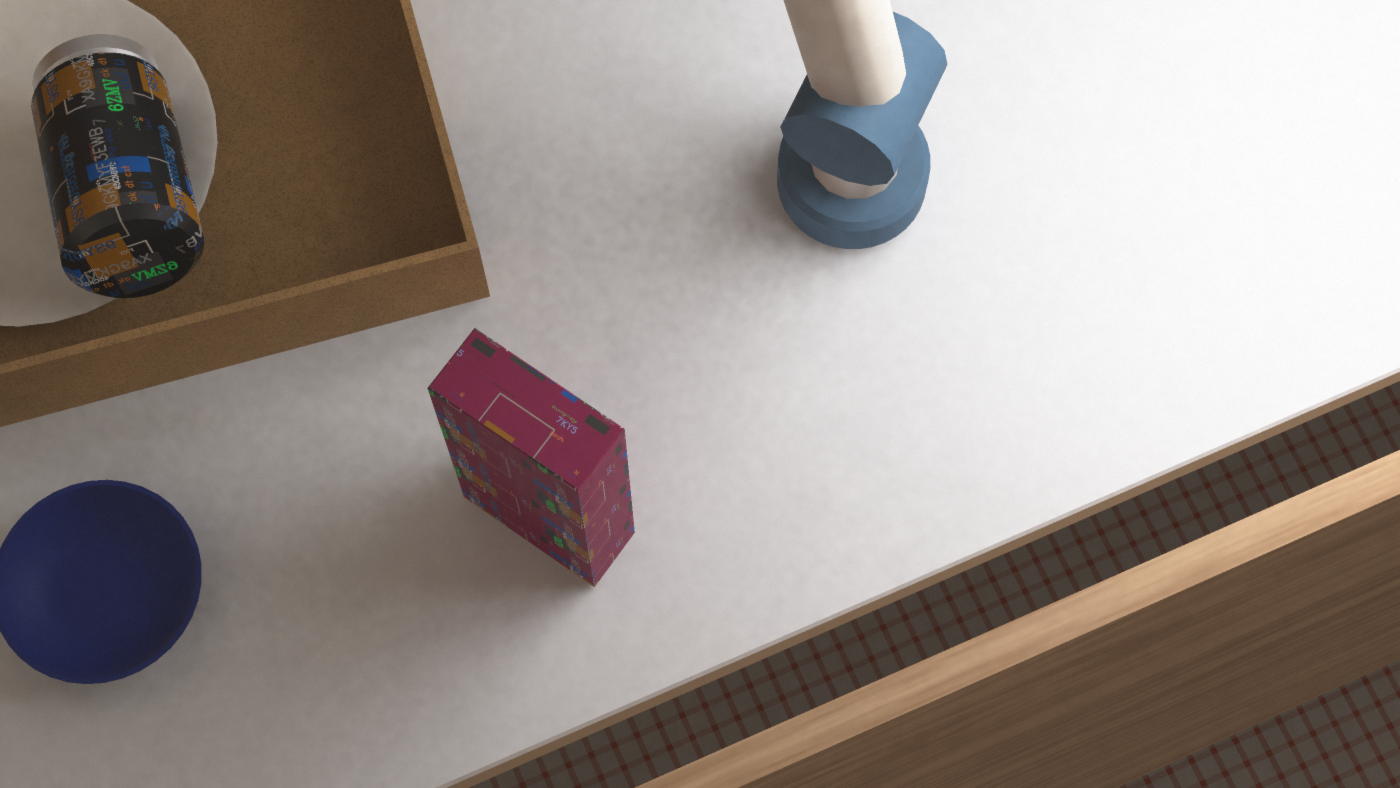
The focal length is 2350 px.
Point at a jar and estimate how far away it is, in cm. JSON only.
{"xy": [114, 168], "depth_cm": 127.8}
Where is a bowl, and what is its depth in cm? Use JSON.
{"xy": [97, 581], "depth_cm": 131.0}
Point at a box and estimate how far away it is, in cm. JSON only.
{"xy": [535, 456], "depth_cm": 113.8}
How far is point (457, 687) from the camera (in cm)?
129.5
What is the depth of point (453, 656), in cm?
130.0
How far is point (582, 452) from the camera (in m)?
1.14
